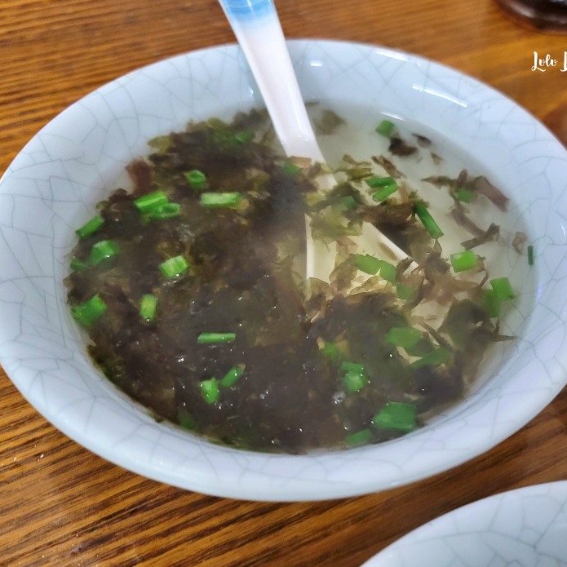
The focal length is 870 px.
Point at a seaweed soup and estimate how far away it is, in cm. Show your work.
Position in the image: (254, 300)
Endpoints: (68, 294), (525, 271)
Size in pixels = √((525 − 68)² + (294 − 271)²) = 458 px
Actual size ≈ 12.8 cm
Distance from the camera = focal length × actual size / size in pixels = 870 × 12.8 / 458 = 24.3 cm
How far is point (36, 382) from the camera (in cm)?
18.8
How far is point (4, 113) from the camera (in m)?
0.29
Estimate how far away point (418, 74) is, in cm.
27.7
